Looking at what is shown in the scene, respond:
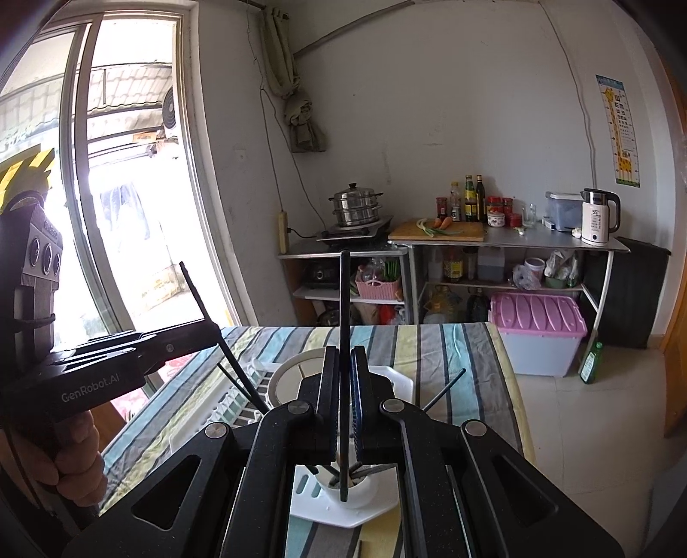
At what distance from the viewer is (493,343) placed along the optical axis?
1.526ft

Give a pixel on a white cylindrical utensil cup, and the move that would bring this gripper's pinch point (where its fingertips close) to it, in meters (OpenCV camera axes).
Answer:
(357, 489), offset (0.015, 0.174, 0.088)

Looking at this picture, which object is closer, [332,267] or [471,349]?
[471,349]

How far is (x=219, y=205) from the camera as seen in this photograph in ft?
3.72

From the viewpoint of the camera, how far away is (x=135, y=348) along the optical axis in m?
0.10

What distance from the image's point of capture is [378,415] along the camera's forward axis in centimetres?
7.6

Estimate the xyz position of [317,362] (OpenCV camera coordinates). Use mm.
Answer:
(-39, 121, 417)

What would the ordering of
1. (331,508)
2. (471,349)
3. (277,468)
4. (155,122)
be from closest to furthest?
(277,468) < (331,508) < (471,349) < (155,122)

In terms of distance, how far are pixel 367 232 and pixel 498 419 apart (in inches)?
41.33

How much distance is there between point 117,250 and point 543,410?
3.41 meters

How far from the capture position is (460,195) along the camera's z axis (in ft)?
4.29

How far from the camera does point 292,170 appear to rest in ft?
4.94

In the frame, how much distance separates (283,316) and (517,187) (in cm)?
156.3

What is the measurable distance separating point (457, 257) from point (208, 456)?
1.49 metres

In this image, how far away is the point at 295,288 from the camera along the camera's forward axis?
5.262 feet

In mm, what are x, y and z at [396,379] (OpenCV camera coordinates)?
(95, 157, 428)

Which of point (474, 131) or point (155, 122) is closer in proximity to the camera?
point (474, 131)

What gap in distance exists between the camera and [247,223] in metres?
1.27
